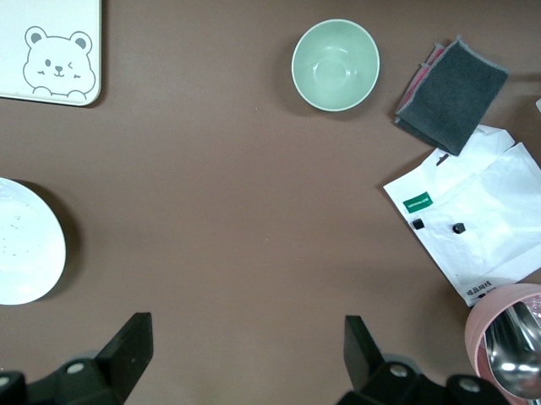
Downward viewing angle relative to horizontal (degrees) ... 79
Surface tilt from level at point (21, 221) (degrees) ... 1
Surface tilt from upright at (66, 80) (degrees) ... 89
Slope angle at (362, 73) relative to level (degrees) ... 56
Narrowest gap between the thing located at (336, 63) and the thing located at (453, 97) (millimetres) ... 56
